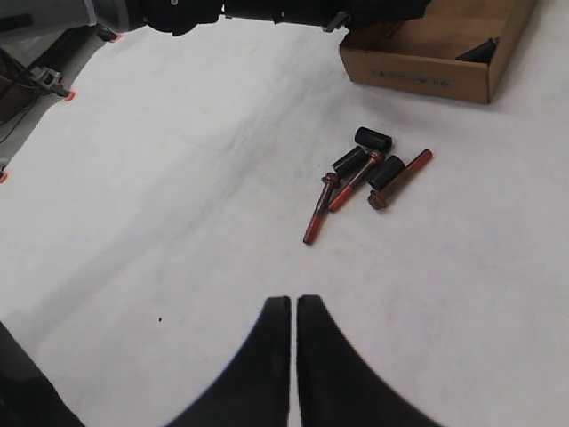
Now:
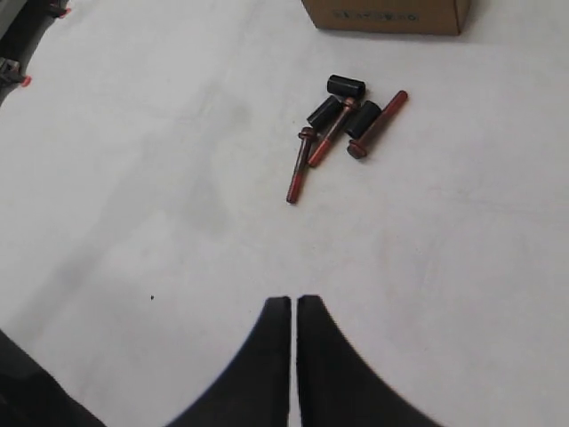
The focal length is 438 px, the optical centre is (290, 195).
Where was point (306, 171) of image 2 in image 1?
[325, 215]
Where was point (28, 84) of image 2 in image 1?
[71, 98]
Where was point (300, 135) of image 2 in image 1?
[323, 179]
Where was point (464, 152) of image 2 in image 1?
[482, 217]
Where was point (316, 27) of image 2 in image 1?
[351, 80]
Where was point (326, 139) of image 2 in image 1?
[348, 186]
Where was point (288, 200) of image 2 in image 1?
[304, 241]
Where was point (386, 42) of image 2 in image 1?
[416, 102]
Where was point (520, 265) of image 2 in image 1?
[528, 336]
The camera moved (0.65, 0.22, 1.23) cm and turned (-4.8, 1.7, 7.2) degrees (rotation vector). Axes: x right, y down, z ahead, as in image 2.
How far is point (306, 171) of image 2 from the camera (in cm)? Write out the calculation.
Same point in image 1: (325, 215)
Lens distortion: small
Without the rotation = (325, 215) rotated by (4.8, -1.7, -7.2) degrees = (312, 175)
Disparity in x = 312 - 306 = 6 px, too small to triangulate
Estimated depth ≈ 40.7 cm
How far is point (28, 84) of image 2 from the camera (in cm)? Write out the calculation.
Same point in image 1: (71, 98)
Lens distortion: small
Without the rotation = (71, 98) rotated by (4.8, -1.7, -7.2) degrees = (37, 87)
Disparity in x = 37 - 28 = 9 px, too small to triangulate
Estimated depth ≈ 67.9 cm
